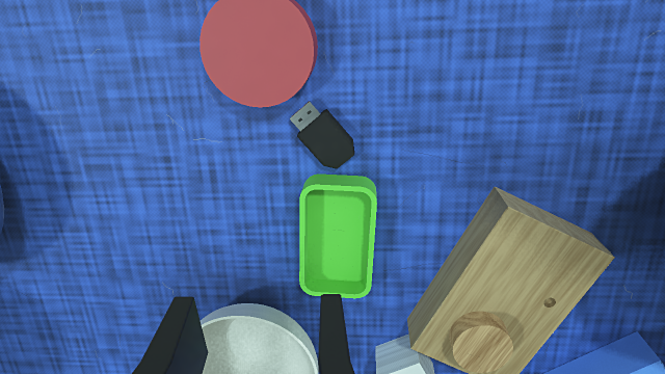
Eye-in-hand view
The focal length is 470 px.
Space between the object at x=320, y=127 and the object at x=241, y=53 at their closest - 8mm
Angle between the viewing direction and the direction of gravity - 22 degrees
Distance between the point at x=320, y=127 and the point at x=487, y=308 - 131mm
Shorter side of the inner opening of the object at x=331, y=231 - 35mm
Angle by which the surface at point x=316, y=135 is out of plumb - 90 degrees
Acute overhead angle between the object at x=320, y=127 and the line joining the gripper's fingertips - 51 degrees
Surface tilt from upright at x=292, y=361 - 55 degrees
